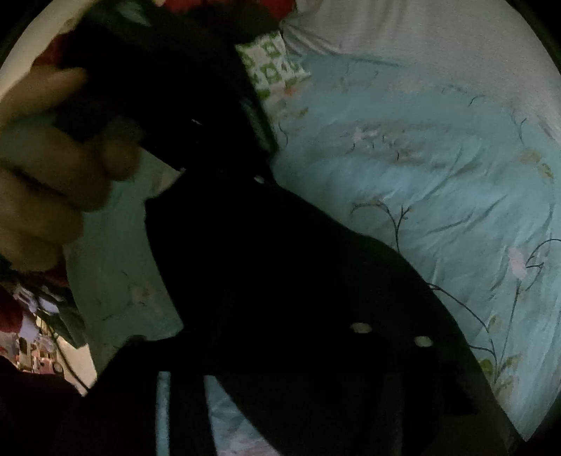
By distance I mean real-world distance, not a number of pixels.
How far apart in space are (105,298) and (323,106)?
0.44 meters

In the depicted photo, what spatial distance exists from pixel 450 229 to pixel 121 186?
51.3cm

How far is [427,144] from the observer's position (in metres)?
0.21

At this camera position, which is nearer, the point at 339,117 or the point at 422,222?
the point at 422,222

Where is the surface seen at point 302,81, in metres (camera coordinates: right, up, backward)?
(0.049, 0.309, -0.363)

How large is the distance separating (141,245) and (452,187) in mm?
392

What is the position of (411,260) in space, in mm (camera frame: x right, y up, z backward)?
(116, -24, -163)

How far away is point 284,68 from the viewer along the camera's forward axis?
351mm

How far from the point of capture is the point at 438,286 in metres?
0.14

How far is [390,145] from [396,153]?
0.02 m

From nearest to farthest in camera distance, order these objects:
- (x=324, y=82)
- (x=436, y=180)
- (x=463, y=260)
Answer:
(x=463, y=260) < (x=436, y=180) < (x=324, y=82)

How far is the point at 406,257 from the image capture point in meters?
0.17

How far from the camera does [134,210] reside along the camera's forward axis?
297 mm

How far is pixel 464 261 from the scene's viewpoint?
14.2cm

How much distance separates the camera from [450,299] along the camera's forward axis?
0.13 m

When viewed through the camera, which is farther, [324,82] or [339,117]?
[324,82]

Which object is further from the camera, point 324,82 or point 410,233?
point 324,82

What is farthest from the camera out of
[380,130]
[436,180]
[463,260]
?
[380,130]

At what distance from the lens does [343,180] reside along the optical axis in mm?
227

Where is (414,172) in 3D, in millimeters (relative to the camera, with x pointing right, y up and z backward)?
(151, 67, -199)

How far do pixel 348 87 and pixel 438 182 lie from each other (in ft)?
0.78

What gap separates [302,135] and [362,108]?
0.10 metres

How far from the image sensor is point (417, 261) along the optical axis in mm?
160
